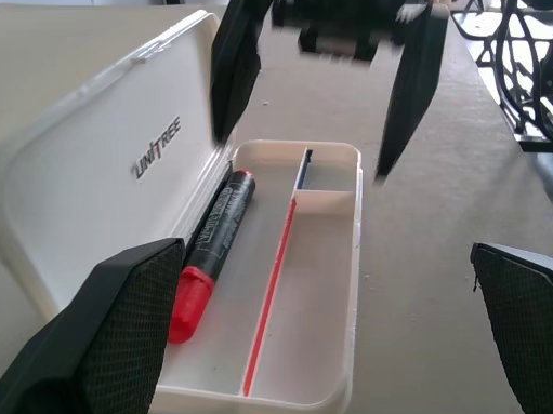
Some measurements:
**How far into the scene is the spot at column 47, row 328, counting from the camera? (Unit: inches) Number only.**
2.6

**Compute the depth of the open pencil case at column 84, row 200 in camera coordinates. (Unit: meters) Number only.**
0.153

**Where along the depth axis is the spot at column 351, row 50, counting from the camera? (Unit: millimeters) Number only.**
192

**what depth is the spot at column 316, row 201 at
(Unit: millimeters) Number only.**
252

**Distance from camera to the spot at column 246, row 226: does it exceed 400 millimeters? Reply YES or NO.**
NO.

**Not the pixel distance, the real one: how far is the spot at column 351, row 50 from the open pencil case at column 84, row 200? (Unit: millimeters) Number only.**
127

